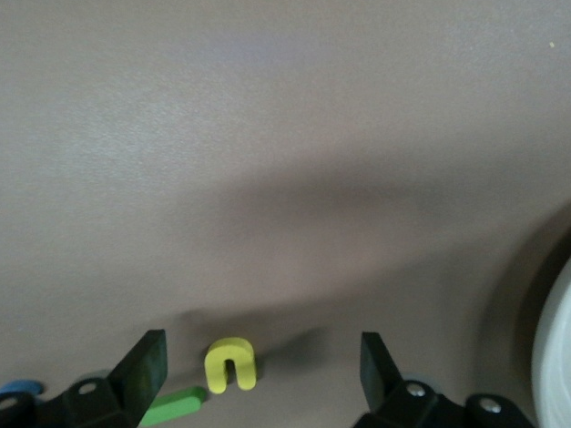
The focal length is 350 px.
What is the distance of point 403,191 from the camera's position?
0.545 feet

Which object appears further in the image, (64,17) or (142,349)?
(64,17)

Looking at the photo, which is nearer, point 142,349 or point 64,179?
point 142,349

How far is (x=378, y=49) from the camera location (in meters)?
0.157

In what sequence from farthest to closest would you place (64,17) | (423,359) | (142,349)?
(423,359) → (64,17) → (142,349)

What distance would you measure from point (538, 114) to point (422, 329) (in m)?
0.117

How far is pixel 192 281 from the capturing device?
0.560 ft

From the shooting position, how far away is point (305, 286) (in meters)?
0.172

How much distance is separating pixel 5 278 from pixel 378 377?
175 mm

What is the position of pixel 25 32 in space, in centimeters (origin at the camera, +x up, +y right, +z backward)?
(8.0, -11.4, -15.4)

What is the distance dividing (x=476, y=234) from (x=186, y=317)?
14.7 centimetres

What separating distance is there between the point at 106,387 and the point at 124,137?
0.342 feet

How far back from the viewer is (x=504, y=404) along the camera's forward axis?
96mm

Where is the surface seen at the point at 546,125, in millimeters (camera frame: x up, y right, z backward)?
(42, 123, -163)

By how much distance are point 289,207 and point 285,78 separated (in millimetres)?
58

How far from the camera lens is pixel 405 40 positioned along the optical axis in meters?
0.157

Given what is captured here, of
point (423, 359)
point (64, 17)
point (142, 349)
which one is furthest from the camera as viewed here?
point (423, 359)

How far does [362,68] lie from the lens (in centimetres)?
15.8

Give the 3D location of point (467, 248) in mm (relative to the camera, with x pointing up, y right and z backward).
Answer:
(-17, 89, -170)

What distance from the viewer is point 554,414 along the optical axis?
16.0 cm

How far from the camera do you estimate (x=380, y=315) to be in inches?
6.87

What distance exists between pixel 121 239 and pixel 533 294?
0.204 metres
